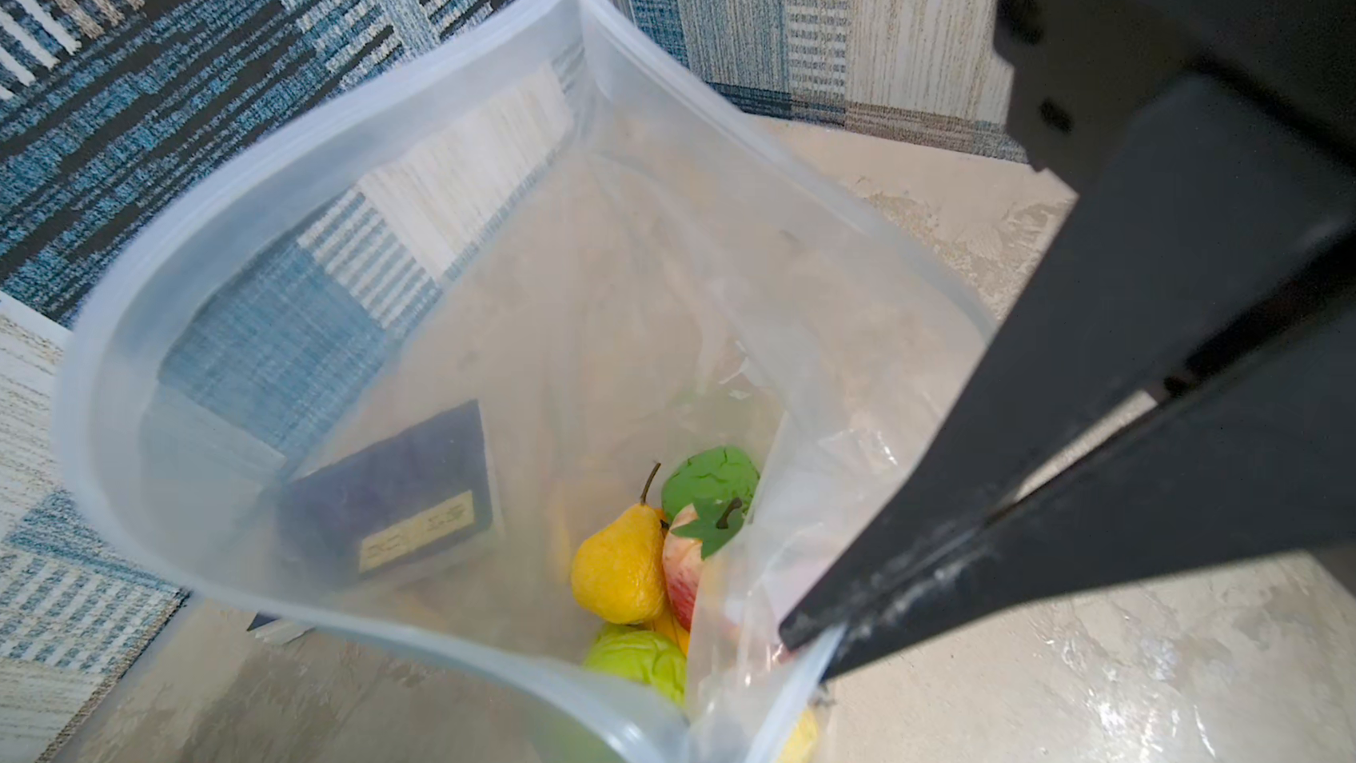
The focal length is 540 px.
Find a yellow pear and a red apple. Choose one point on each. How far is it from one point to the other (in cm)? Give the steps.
Yellow pear: pixel (616, 568), depth ≈ 28.9 cm
Red apple: pixel (685, 568), depth ≈ 27.9 cm
Offset across the image ≈ 3.7 cm
Depth offset = 28.9 - 27.9 = 1.0 cm
Straight-line distance = √(offset across the image² + depth offset²) = √(3.7² + 1.0²) = 3.8 cm
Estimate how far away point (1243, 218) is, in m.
0.051
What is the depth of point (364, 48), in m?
0.446
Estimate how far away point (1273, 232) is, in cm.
5.0
